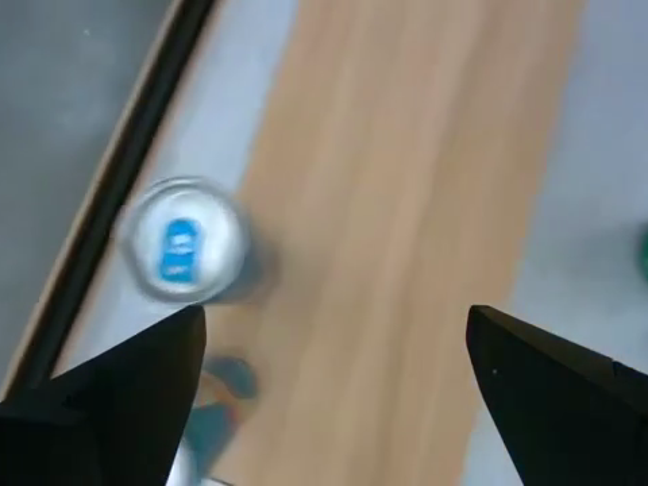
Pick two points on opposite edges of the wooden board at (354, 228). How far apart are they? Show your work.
True size ≈ 18.9 cm
Opposite edges: (241, 198), (513, 272)
Size in the image = sqrt((513 - 241)^2 + (272 - 198)^2) = 282 px
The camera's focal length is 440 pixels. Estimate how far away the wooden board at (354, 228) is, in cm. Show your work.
Depth = focal length * true size / size in the image = 440 * 18.9 / 282 = 29.5 cm
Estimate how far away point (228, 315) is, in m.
0.301
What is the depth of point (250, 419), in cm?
29.4
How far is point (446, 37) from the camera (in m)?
0.305
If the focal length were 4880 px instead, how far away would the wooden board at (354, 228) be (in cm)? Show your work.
Depth = focal length * true size / size in the image = 4880 * 18.9 / 282 = 327.1 cm
